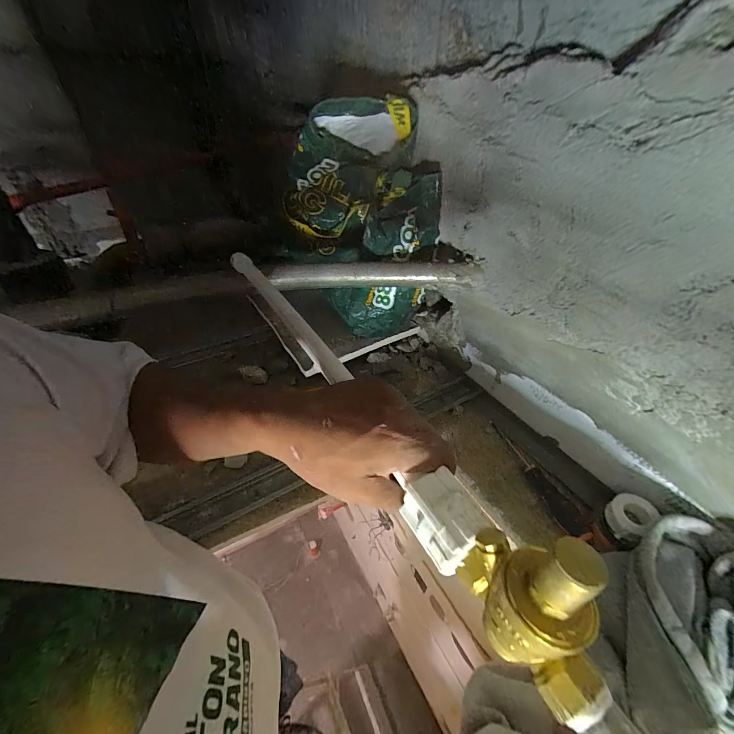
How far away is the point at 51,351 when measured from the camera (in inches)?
8.92

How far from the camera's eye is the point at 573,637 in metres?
0.126

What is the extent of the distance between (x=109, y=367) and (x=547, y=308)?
494 millimetres

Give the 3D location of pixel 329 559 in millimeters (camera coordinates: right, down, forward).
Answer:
(-276, 1426, 2374)

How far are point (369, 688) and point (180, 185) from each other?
257.8 centimetres

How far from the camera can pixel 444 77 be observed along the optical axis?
1.507ft

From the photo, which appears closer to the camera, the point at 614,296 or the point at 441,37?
the point at 614,296

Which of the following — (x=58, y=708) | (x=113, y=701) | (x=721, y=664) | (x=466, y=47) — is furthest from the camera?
(x=466, y=47)

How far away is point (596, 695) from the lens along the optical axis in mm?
129

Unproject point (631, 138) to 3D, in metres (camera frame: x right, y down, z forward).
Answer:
(0.250, -0.216, 0.302)

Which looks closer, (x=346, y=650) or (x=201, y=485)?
(x=201, y=485)

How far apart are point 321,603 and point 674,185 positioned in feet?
8.823

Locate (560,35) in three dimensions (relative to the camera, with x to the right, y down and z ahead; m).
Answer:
(0.218, -0.375, 0.361)

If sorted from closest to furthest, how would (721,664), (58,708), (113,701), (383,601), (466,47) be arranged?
(58,708), (113,701), (721,664), (466,47), (383,601)

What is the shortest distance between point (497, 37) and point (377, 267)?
0.329 m

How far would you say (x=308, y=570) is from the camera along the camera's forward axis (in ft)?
7.726

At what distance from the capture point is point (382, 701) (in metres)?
1.802

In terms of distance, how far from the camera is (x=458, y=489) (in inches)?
7.75

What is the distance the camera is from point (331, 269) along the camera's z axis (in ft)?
1.723

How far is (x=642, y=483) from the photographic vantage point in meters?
0.395

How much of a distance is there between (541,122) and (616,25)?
0.291 feet

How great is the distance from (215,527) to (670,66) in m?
0.684
